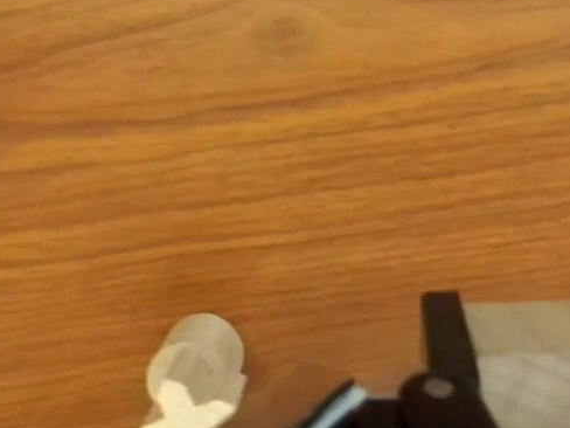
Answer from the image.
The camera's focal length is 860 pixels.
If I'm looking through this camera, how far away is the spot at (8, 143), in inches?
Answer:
Roughly 12.1 inches
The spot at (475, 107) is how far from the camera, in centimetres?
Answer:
Roughly 29.2 centimetres
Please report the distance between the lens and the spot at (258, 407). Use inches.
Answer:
Roughly 4.8 inches
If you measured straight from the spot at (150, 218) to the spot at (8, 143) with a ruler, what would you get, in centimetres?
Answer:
Roughly 5.2 centimetres
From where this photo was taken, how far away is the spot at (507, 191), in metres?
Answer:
Roughly 0.297 metres
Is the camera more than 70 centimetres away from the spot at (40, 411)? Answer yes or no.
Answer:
No
